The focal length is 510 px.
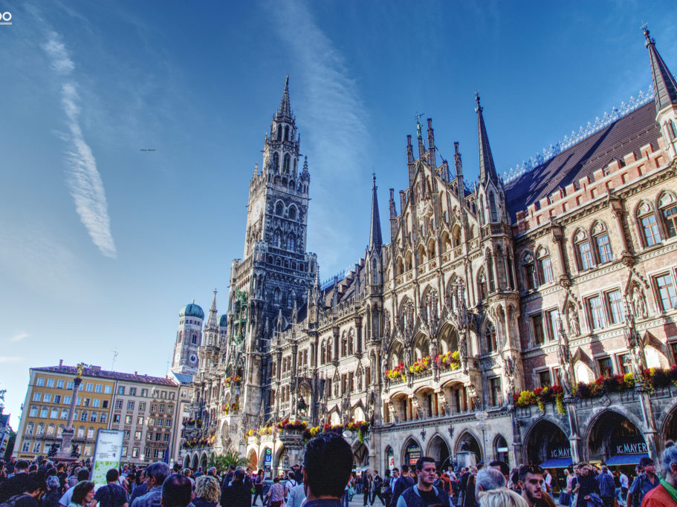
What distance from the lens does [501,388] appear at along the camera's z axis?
95.2ft

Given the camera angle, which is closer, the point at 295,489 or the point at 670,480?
the point at 670,480

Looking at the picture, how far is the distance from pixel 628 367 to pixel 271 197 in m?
53.7

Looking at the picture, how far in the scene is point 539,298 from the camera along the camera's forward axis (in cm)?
2907

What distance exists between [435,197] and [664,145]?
15.4 m

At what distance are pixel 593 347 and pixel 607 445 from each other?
4.56 metres

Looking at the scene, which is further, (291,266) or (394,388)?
(291,266)

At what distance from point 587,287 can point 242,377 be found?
4174cm

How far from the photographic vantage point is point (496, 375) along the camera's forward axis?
29.5 m

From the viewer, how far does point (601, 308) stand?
1025 inches

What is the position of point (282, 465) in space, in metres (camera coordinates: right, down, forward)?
(-5.19, 19.47, 47.16)

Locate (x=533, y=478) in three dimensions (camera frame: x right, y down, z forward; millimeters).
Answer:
(2076, 2403, 5491)

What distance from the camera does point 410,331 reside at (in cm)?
3587

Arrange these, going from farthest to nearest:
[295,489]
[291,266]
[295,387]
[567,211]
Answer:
1. [291,266]
2. [295,387]
3. [567,211]
4. [295,489]

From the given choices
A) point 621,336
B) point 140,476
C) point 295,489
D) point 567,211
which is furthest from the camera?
point 567,211

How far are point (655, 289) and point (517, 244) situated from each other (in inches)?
341

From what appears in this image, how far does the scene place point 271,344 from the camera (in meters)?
57.4

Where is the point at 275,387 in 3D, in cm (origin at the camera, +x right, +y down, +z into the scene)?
(-669, 1421, 5438)

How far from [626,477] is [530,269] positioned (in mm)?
14212

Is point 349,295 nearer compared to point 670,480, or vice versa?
point 670,480

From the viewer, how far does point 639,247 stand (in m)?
25.1

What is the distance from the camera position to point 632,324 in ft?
76.1

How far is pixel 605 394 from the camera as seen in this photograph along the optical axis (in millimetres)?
23494
